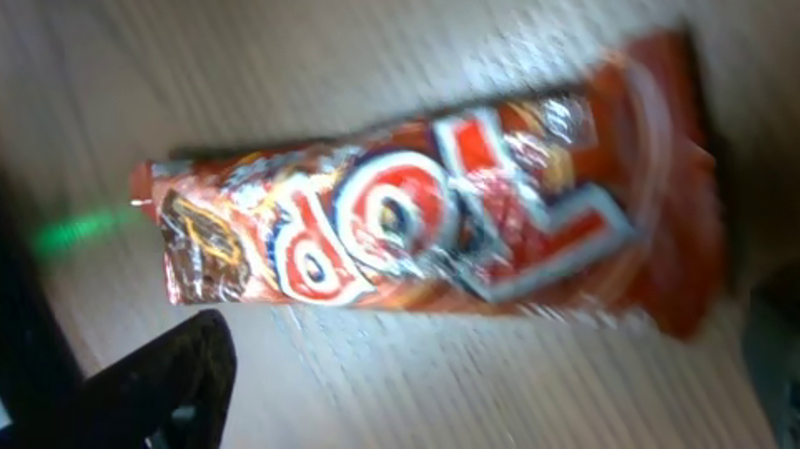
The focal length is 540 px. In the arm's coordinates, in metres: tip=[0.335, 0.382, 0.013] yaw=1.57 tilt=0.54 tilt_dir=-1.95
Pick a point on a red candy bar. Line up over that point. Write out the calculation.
Red candy bar: pixel (434, 225)
Where the gripper would land: (501, 321)
Offset right in the image: about -0.014 m
Offset up in the image: about 0.017 m
Image right, in the arm's axes = (cos(yaw), sin(yaw)) = (cos(1.57), sin(1.57)) = (0.001, 1.000)
Image up, in the arm's axes = (-sin(yaw), cos(yaw)) = (-1.000, 0.001)
Move = offset right * image right + offset up * image up = -0.014 * (0.001, 1.000) + 0.017 * (-1.000, 0.001) = (-0.017, -0.014) m
Target = tip + move = (0.335, 0.382) + (-0.017, -0.014) = (0.318, 0.368) m
Distance to move = sqrt((-0.017)^2 + (-0.014)^2) = 0.022 m
Lined up already (within 0.02 m)? 0.022 >= 0.02, so no
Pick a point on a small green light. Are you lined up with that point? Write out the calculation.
Small green light: pixel (75, 233)
Where the gripper would land: (501, 321)
Offset right in the image: about -0.220 m
Offset up in the image: about -0.037 m (measured in the arm's xy plane; from this camera angle, the point appears above the landing spot)
Image right, in the arm's axes = (cos(yaw), sin(yaw)) = (cos(1.57), sin(1.57)) = (0.001, 1.000)
Image up, in the arm's axes = (-sin(yaw), cos(yaw)) = (-1.000, 0.001)
Move = offset right * image right + offset up * image up = -0.220 * (0.001, 1.000) + (-0.037) * (-1.000, 0.001) = (0.037, -0.220) m
Target = tip + move = (0.335, 0.382) + (0.037, -0.220) = (0.372, 0.162) m
Distance to move = sqrt(0.037^2 + (-0.220)^2) = 0.223 m
Lined up (within 0.02 m)? 0.223 >= 0.02, so no
